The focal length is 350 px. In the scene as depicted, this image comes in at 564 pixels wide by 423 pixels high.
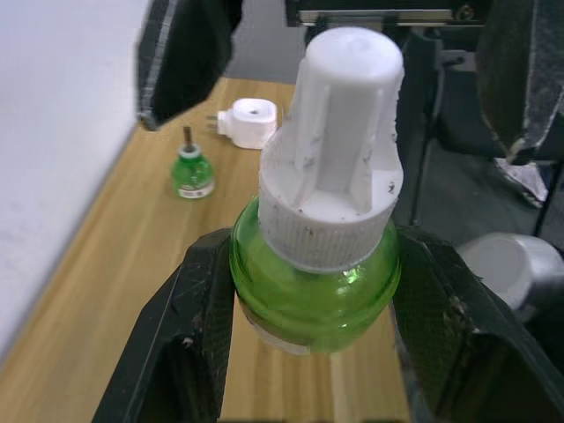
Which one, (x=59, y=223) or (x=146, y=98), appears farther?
(x=59, y=223)

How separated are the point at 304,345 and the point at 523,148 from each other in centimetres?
5.9

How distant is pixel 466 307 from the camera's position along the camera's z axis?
0.198 feet

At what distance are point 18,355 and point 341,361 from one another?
23.6 cm

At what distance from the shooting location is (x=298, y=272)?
2.72 inches

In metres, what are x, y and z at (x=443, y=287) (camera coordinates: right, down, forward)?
(0.031, 0.015, 0.065)

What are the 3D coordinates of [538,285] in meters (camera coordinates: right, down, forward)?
(0.230, 0.070, 0.303)

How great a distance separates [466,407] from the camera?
6.2 centimetres

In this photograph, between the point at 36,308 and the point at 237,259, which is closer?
the point at 237,259

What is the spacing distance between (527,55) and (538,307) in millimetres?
320

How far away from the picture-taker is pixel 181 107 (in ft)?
0.263

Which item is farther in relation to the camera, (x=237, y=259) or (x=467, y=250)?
(x=467, y=250)

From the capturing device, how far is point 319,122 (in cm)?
5.5

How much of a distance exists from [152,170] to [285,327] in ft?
1.215

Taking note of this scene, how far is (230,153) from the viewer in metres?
0.443

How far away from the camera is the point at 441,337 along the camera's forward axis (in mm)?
65

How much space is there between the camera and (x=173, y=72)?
0.249 feet

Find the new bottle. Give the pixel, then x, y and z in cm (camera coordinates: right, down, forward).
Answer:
(314, 286), at (0.7, 1.6, 6.9)
